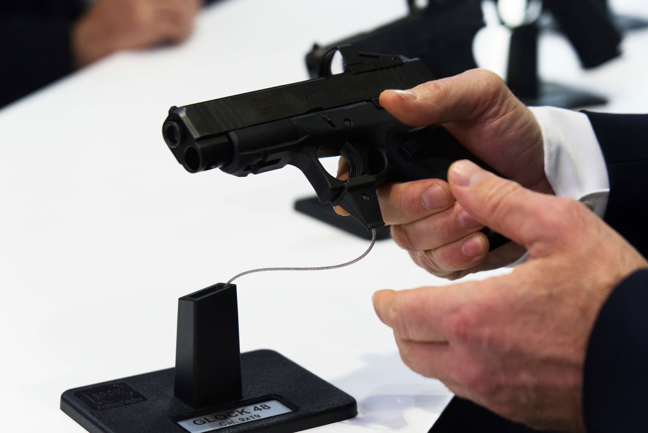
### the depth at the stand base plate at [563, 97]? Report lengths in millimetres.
I'd estimate 888 millimetres.

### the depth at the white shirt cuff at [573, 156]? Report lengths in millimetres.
I'd estimate 645 millimetres.

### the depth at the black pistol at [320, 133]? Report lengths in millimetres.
I'd estimate 546 millimetres.

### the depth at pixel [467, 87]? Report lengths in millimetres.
I'd estimate 596 millimetres.

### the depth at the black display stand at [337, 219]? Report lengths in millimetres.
I'd estimate 701 millimetres.

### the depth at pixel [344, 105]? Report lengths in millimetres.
I'd estimate 563 millimetres.

